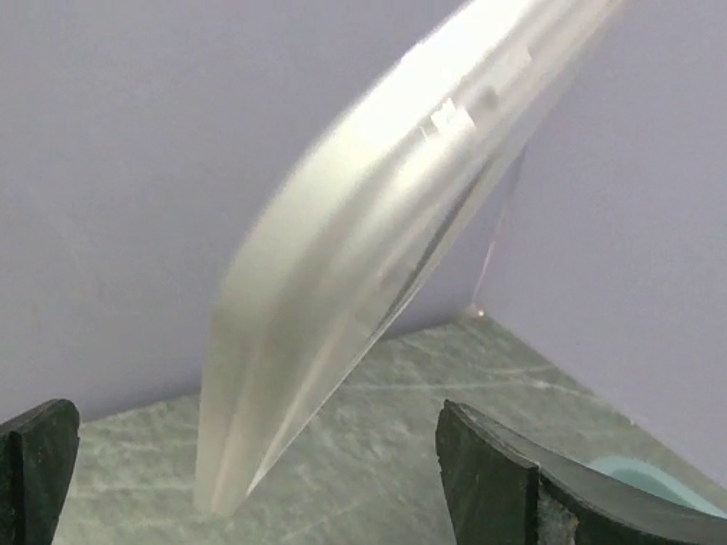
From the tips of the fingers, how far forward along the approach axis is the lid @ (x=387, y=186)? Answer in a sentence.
Along the tool axis, the lid @ (x=387, y=186) sits beyond the tool tip by 0.8 cm.
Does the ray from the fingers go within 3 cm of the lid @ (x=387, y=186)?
No.
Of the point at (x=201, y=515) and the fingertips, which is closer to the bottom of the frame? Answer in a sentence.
The point at (x=201, y=515) is nearer the bottom of the frame than the fingertips.
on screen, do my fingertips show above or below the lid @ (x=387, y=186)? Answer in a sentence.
In the photo, the fingertips are below the lid @ (x=387, y=186).
